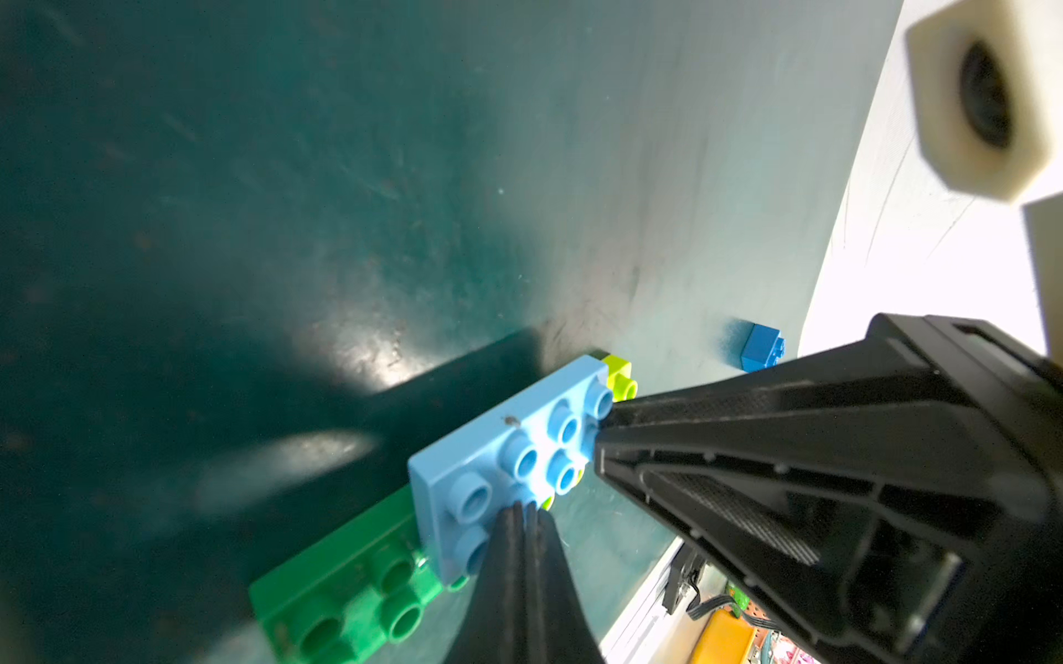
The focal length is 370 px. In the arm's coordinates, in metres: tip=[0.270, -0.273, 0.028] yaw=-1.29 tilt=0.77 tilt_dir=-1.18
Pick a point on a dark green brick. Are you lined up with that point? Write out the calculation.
Dark green brick: pixel (345, 591)
Going straight down, the gripper lands at: (475, 484)
Offset right in the picture ≈ -0.040 m
Offset up in the picture ≈ 0.007 m (as if seen from straight overhead; perspective puts the point's pixel below the landing spot)
Picture right, in the arm's axes = (cos(yaw), sin(yaw)) = (cos(-1.29), sin(-1.29)) = (0.277, -0.961)
Picture up, in the arm's axes = (-sin(yaw), cos(yaw)) = (0.961, 0.277)
Move = offset right × picture right + offset up × picture up = -0.040 × (0.277, -0.961) + 0.007 × (0.961, 0.277) = (-0.004, 0.040) m
Target = tip + move = (0.270, -0.273) + (-0.004, 0.040) = (0.266, -0.233) m
Distance to move = √((-0.004)² + 0.040²) = 0.040 m
Lined up (within 0.02 m)? 0.040 ≥ 0.02, so no
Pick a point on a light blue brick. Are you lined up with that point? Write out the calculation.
Light blue brick: pixel (505, 459)
Going straight down, the gripper lands at: (475, 484)
Offset right in the picture ≈ -0.002 m
Offset up in the picture ≈ 0.021 m
Picture right, in the arm's axes = (cos(yaw), sin(yaw)) = (cos(-1.29), sin(-1.29)) = (0.277, -0.961)
Picture up, in the arm's axes = (-sin(yaw), cos(yaw)) = (0.961, 0.277)
Move = offset right × picture right + offset up × picture up = -0.002 × (0.277, -0.961) + 0.021 × (0.961, 0.277) = (0.020, 0.008) m
Target = tip + move = (0.270, -0.273) + (0.020, 0.008) = (0.290, -0.265) m
Distance to move = √(0.020² + 0.008²) = 0.022 m
Lined up (within 0.02 m)? 0.022 ≥ 0.02, so no
